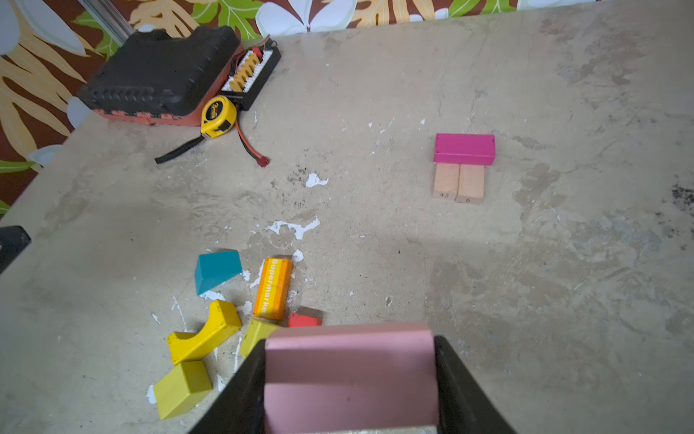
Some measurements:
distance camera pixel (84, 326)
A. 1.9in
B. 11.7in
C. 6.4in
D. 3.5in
B
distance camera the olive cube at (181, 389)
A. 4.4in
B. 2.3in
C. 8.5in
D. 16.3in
C
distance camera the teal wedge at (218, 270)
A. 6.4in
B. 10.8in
B
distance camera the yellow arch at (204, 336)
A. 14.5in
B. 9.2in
B
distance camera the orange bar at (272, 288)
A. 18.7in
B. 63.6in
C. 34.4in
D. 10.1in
D
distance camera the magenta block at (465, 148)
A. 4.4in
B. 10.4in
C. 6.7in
B
